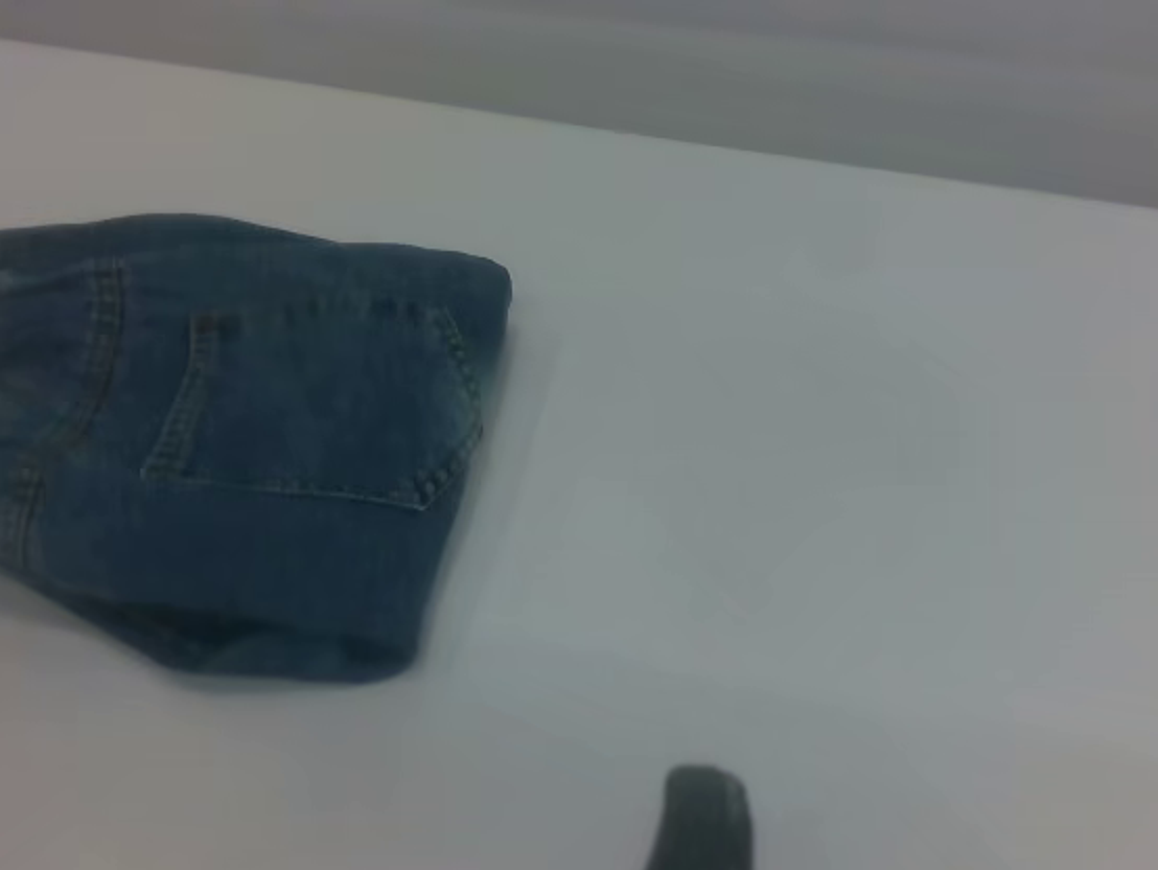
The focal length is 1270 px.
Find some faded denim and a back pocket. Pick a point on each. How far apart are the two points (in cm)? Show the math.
Faded denim: pixel (212, 419), depth ≈ 51.1 cm
Back pocket: pixel (329, 398), depth ≈ 52.8 cm
Gap in the image plane ≈ 4.4 cm
Depth gap = 52.8 - 51.1 = 1.7 cm
Straight-line distance = √(gap in the image plane² + depth gap²) = √(4.4² + 1.7²) = 4.7 cm
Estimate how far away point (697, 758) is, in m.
0.47
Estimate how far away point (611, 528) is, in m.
0.55
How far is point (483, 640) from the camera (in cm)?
50.5
